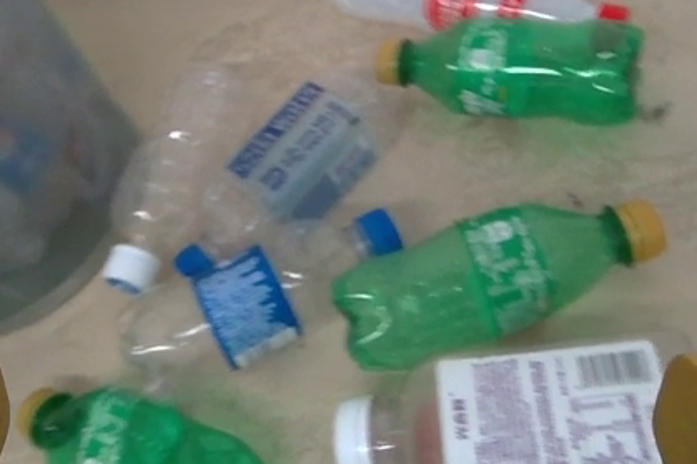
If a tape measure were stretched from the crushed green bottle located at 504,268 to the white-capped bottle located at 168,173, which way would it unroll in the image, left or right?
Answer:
Left.
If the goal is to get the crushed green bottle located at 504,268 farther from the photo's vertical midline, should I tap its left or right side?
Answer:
Left.
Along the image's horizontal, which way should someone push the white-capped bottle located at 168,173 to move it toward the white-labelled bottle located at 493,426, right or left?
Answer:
Right.
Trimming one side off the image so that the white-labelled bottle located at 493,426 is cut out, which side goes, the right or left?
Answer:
Right.
